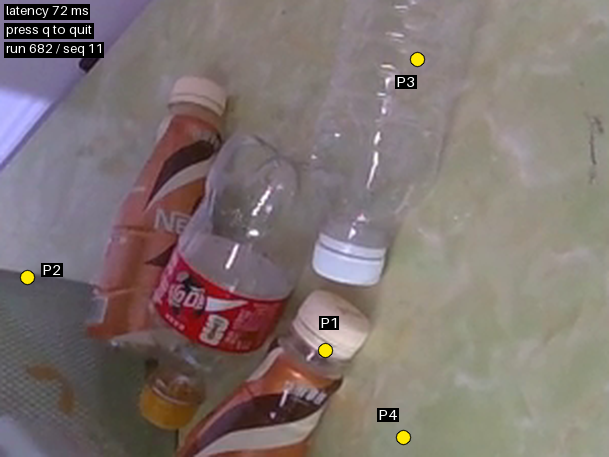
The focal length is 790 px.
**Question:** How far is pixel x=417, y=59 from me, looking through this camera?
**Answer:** 37.1 cm

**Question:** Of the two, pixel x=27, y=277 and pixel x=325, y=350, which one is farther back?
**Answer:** Pixel x=27, y=277

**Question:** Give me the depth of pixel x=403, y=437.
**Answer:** 34.6 cm

